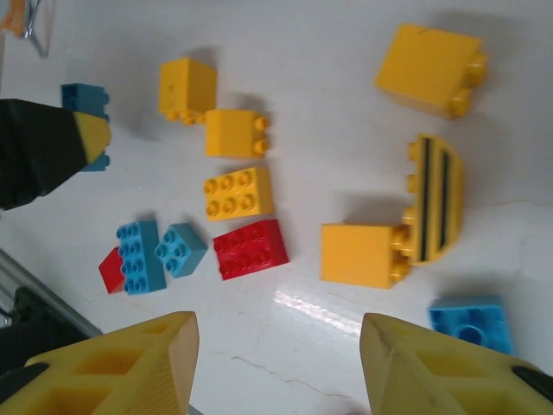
> Passing an item from the spot of the light blue brick near [181, 250] to the spot of the yellow lego near [433, 68], which image direction does it move: right or left? Return JSON.
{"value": "right"}
> Between the light blue brick near [181, 250] and the image centre, which has the smaller pixel x-coordinate, the centre or the object? Return JSON.
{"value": "the object"}
> After rotating this photo by 180 degrees, is the yellow block near [235, 131] to the left or right of the yellow lego near [433, 68]? Return JSON.
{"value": "right"}
> Would an on-camera flash light the yellow lego near [433, 68] less strongly than the light blue brick near [181, 250]? Return JSON.
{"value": "no"}
